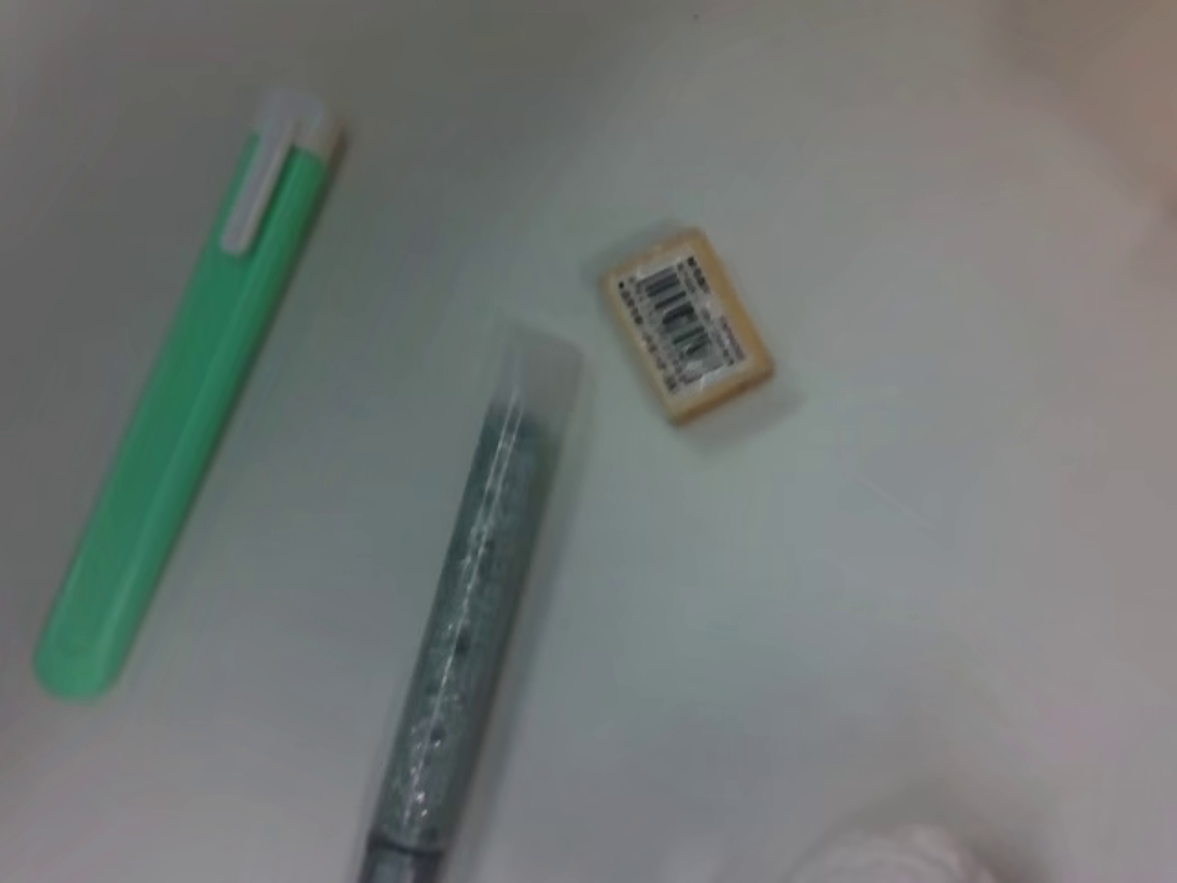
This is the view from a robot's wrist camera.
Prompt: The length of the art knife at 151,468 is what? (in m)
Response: About 0.125 m

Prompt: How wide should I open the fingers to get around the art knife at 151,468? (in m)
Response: About 0.017 m

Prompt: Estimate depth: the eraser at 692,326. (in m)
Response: About 0.210 m

